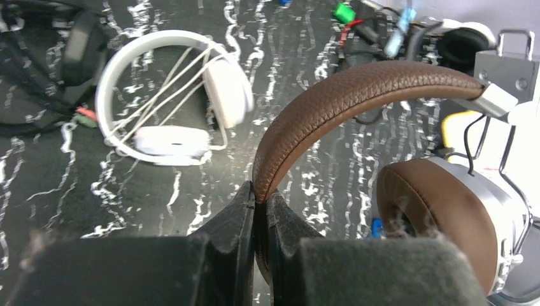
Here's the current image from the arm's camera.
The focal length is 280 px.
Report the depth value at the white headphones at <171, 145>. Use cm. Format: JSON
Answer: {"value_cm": 32.2}
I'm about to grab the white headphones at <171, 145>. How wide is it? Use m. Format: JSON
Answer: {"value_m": 0.192}
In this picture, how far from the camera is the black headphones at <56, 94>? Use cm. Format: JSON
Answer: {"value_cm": 33.2}
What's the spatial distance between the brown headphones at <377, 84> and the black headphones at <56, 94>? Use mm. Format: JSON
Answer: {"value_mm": 378}
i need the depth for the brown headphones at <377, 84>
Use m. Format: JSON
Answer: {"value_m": 0.104}
